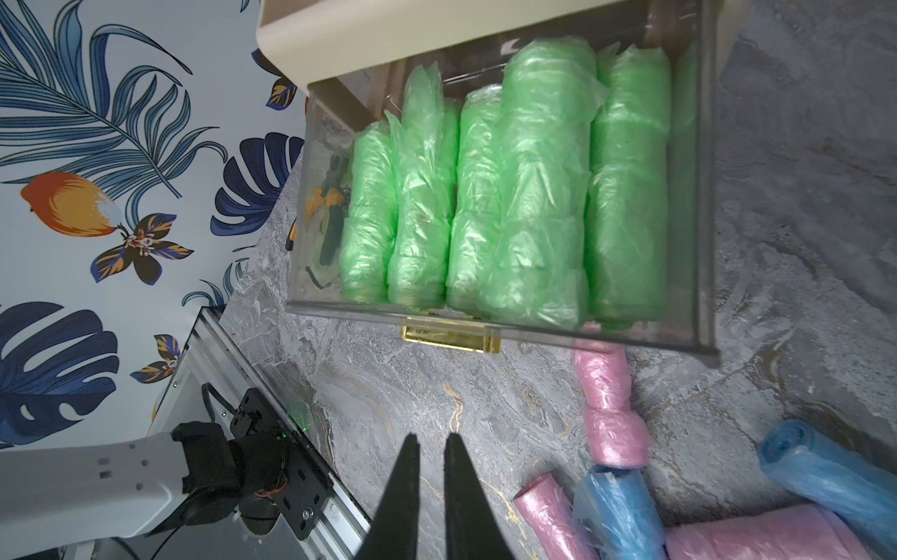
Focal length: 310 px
Input: Depth comparison between the pink roll at pixel (543,504) and the green roll at pixel (630,127): which is farther?
Output: Between the pink roll at pixel (543,504) and the green roll at pixel (630,127), the greater distance from the camera belongs to the pink roll.
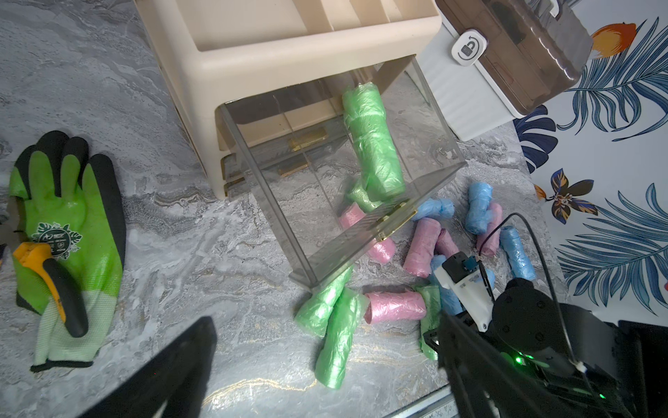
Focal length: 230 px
Input: Depth comparison between the green roll at pixel (311,318) and the pale-green crinkly plastic roll at pixel (383,185): which is farther?
Output: Between the green roll at pixel (311,318) and the pale-green crinkly plastic roll at pixel (383,185), the greater distance from the camera belongs to the green roll.
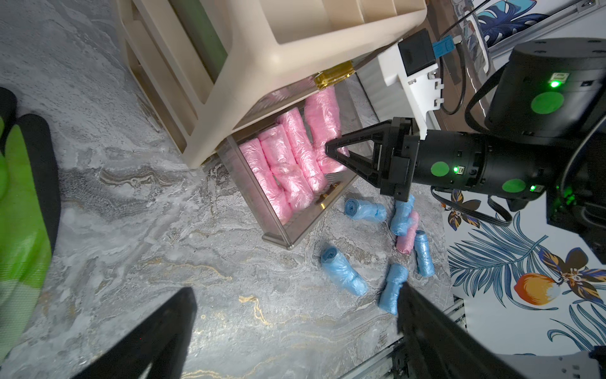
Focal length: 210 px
Input: Depth comparison between the blue roll at pixel (344,275) and the pink roll at pixel (251,149): which is farther?
Output: Between the blue roll at pixel (344,275) and the pink roll at pixel (251,149), the greater distance from the camera belongs to the blue roll.
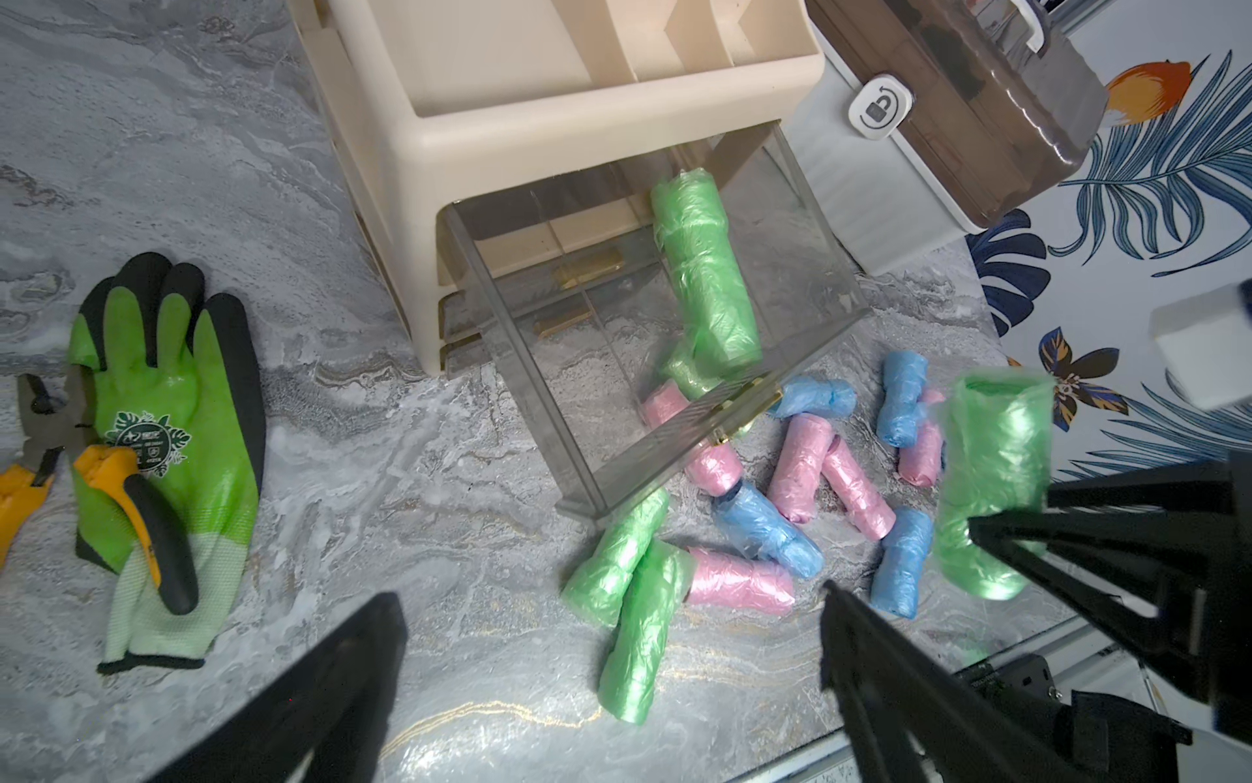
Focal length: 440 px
Input: Depth comparison between the green work glove and the pale-green crinkly plastic roll at pixel (998,414): which is farther?
Output: Between the green work glove and the pale-green crinkly plastic roll at pixel (998,414), the greater distance from the camera belongs to the green work glove.
